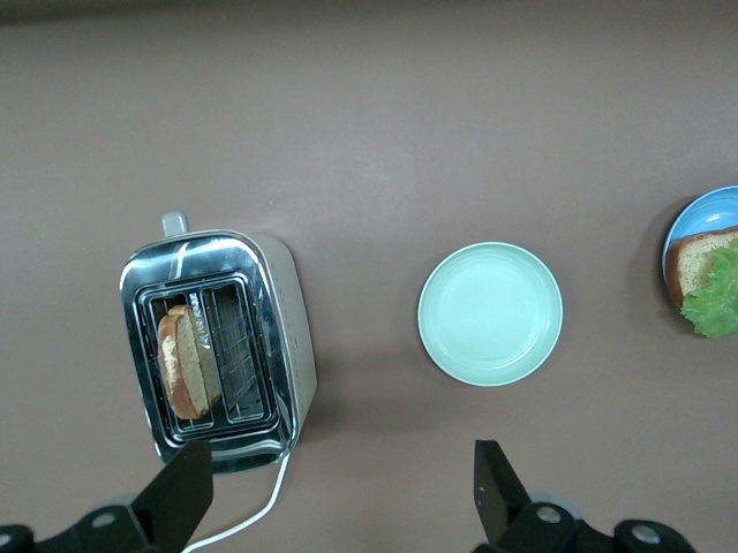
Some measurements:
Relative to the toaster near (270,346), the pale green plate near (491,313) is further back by 175 mm.
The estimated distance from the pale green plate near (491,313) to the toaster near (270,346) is 321 mm.
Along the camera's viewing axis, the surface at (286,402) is 453 mm out.
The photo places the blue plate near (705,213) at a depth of 610 mm.
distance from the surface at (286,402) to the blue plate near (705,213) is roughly 607 mm
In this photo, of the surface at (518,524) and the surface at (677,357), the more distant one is the surface at (677,357).
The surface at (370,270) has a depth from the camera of 622 mm.
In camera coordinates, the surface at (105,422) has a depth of 635 mm.
